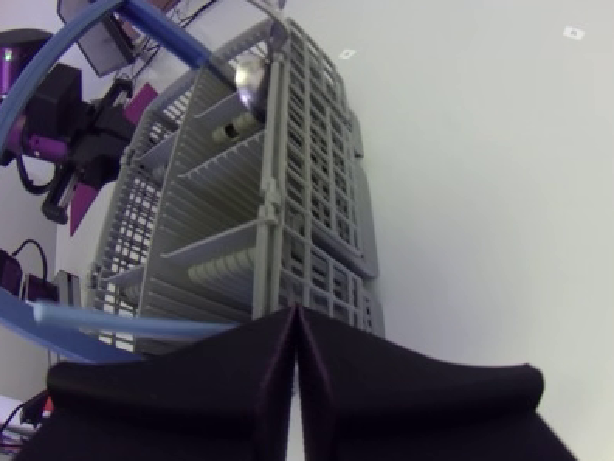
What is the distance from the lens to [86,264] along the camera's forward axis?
1.695 feet

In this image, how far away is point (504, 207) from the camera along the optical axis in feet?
0.629

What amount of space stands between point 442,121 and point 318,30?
253 mm

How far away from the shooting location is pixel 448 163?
22.7cm

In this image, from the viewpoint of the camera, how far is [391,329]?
7.99 inches

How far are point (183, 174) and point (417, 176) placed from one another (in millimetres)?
156

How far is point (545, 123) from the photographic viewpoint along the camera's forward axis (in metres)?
0.193

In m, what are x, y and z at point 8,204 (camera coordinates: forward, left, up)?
(1.451, 1.674, 0.135)

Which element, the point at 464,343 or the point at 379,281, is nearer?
the point at 464,343

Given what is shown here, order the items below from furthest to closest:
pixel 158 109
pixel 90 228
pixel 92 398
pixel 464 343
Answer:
1. pixel 90 228
2. pixel 158 109
3. pixel 464 343
4. pixel 92 398

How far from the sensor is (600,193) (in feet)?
0.509

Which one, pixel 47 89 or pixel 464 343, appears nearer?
pixel 464 343

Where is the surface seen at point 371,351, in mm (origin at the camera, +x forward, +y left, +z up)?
(64, -12, -23)

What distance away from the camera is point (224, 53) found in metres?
0.243

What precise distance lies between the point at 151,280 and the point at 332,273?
3.63 inches

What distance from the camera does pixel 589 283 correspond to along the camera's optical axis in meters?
0.144

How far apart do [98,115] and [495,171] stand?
32.8cm

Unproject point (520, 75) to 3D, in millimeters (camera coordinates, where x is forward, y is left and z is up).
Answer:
(216, -165, 118)

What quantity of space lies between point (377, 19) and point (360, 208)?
259mm

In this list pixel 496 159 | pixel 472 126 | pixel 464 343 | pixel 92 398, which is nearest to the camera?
pixel 92 398

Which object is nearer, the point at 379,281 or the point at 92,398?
the point at 92,398

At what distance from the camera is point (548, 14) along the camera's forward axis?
0.217m
